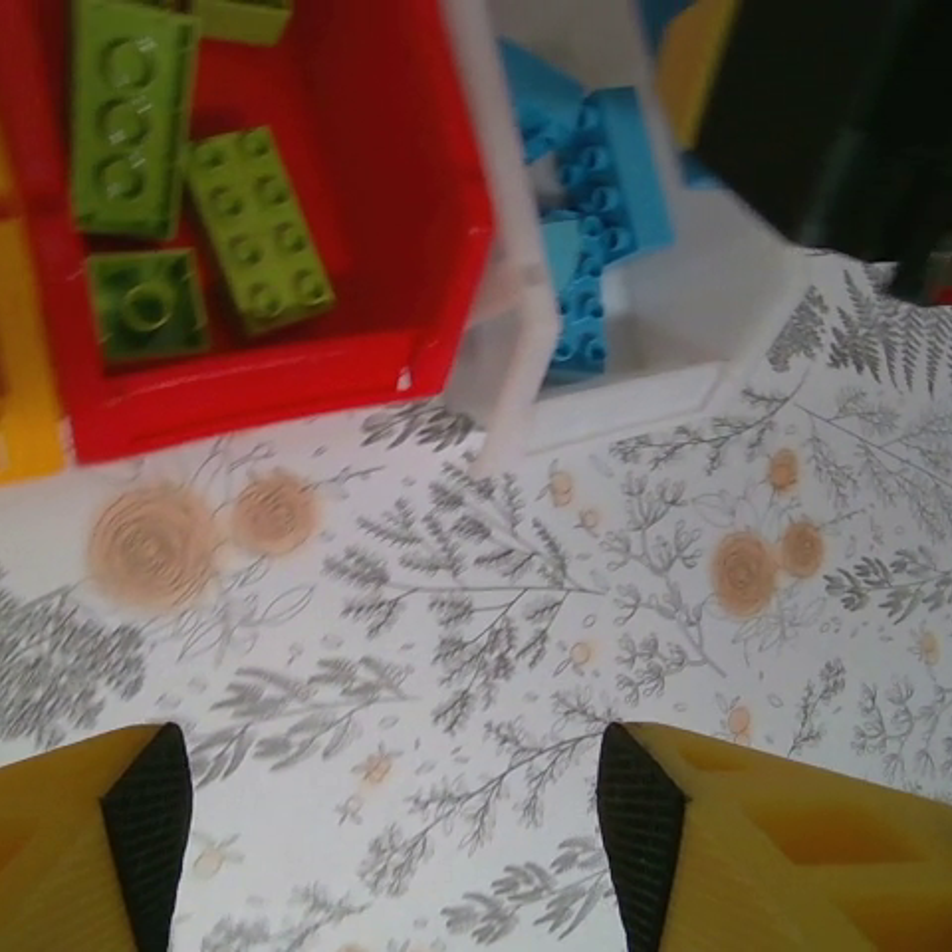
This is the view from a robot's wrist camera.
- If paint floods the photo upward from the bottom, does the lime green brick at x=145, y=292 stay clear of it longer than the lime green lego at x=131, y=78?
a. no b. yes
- a. no
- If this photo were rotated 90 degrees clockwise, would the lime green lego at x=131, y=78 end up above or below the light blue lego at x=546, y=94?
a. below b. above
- b. above
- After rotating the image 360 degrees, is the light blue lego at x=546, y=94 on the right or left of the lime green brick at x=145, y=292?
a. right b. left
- a. right
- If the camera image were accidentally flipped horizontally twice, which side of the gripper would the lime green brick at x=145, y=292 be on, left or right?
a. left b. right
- a. left
